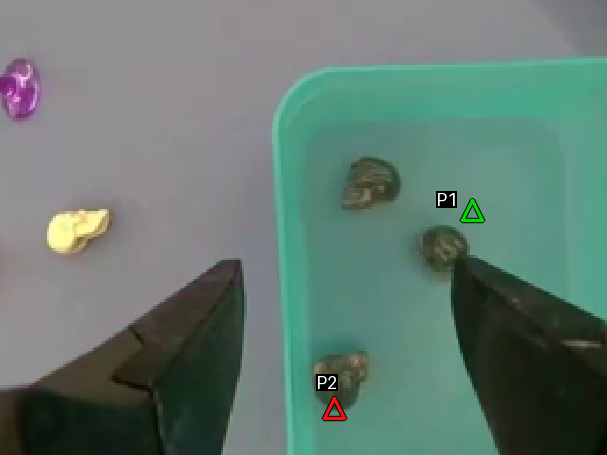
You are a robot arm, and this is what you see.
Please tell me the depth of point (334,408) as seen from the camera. 214 mm
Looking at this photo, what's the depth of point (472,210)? 218 mm
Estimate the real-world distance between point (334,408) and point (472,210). 97 mm
